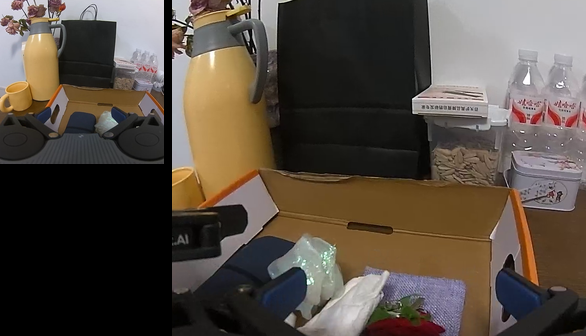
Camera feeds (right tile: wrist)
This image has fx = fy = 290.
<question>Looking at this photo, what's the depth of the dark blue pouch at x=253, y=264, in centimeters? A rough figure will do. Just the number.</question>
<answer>25</answer>
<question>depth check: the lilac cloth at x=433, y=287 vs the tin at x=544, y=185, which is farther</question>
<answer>tin</answer>
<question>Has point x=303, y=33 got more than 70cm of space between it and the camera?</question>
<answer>No.</answer>
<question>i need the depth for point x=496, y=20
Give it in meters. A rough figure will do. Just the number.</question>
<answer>0.42</answer>
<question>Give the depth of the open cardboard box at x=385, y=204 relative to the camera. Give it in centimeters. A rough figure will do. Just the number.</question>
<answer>33</answer>
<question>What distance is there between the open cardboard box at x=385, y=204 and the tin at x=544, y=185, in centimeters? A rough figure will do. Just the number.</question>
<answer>23</answer>
